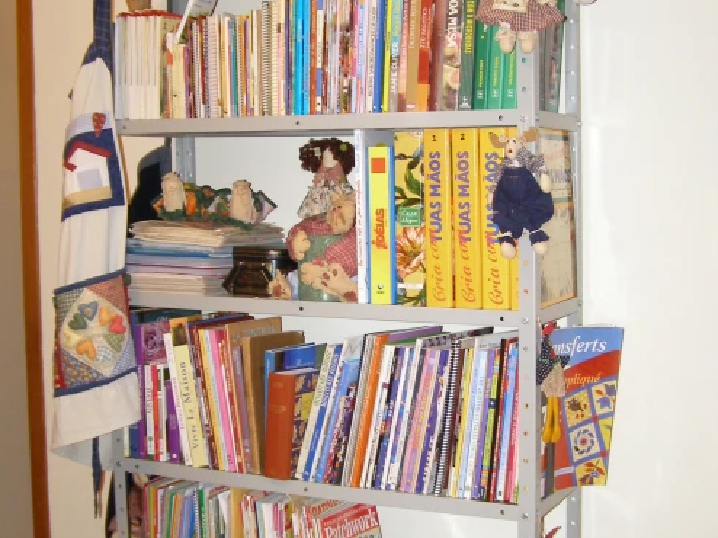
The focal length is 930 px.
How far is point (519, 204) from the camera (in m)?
1.445
